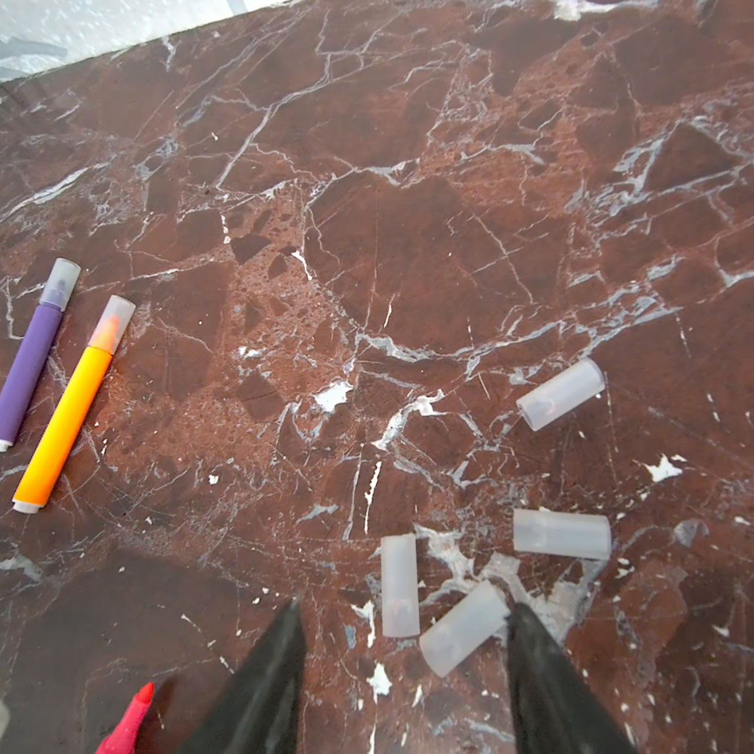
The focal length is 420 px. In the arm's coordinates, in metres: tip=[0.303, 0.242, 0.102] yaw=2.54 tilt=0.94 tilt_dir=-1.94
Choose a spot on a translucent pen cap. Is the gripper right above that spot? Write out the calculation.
Translucent pen cap: at (60, 284)
Spot straight below the gripper: (466, 609)
Offset right in the image ≈ -0.290 m
Offset up in the image ≈ 0.199 m
Image right, in the arm's axes = (cos(yaw), sin(yaw)) = (cos(2.54), sin(2.54)) = (-0.824, 0.566)
Image up, in the arm's axes = (-sin(yaw), cos(yaw)) = (-0.566, -0.824)
Move = offset right × image right + offset up × image up = -0.290 × (-0.824, 0.566) + 0.199 × (-0.566, -0.824) = (0.126, -0.328) m
Goal = tip + move = (0.303, 0.242) + (0.126, -0.328) = (0.429, -0.086) m
Distance to move = √(0.126² + (-0.328)²) = 0.351 m
Lined up (within 0.02 m)? 0.351 ≥ 0.02, so no
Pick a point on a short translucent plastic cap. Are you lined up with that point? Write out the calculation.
Short translucent plastic cap: at (575, 535)
Spot straight below the gripper: (466, 609)
Offset right in the image ≈ 0.045 m
Offset up in the image ≈ 0.025 m
Image right, in the arm's axes = (cos(yaw), sin(yaw)) = (cos(2.54), sin(2.54)) = (-0.824, 0.566)
Image up, in the arm's axes = (-sin(yaw), cos(yaw)) = (-0.566, -0.824)
Move = offset right × image right + offset up × image up = 0.045 × (-0.824, 0.566) + 0.025 × (-0.566, -0.824) = (-0.051, 0.005) m
Goal = tip + move = (0.303, 0.242) + (-0.051, 0.005) = (0.252, 0.247) m
Distance to move = √((-0.051)² + 0.005²) = 0.051 m
Lined up (within 0.02 m)? 0.051 ≥ 0.02, so no
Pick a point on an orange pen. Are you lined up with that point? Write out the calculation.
Orange pen: at (31, 496)
Spot straight below the gripper: (466, 609)
Offset right in the image ≈ -0.249 m
Offset up in the image ≈ 0.051 m
Image right, in the arm's axes = (cos(yaw), sin(yaw)) = (cos(2.54), sin(2.54)) = (-0.824, 0.566)
Image up, in the arm's axes = (-sin(yaw), cos(yaw)) = (-0.566, -0.824)
Move = offset right × image right + offset up × image up = -0.249 × (-0.824, 0.566) + 0.051 × (-0.566, -0.824) = (0.176, -0.183) m
Goal = tip + move = (0.303, 0.242) + (0.176, -0.183) = (0.479, 0.059) m
Distance to move = √(0.176² + (-0.183)²) = 0.254 m
Lined up (within 0.02 m)? 0.254 ≥ 0.02, so no
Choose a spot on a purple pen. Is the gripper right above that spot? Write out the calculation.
Purple pen: at (2, 428)
Spot straight below the gripper: (466, 609)
Offset right in the image ≈ -0.295 m
Offset up in the image ≈ 0.094 m
Image right, in the arm's axes = (cos(yaw), sin(yaw)) = (cos(2.54), sin(2.54)) = (-0.824, 0.566)
Image up, in the arm's axes = (-sin(yaw), cos(yaw)) = (-0.566, -0.824)
Move = offset right × image right + offset up × image up = -0.295 × (-0.824, 0.566) + 0.094 × (-0.566, -0.824) = (0.190, -0.244) m
Goal = tip + move = (0.303, 0.242) + (0.190, -0.244) = (0.493, -0.002) m
Distance to move = √(0.190² + (-0.244)²) = 0.309 m
Lined up (within 0.02 m)? 0.309 ≥ 0.02, so no
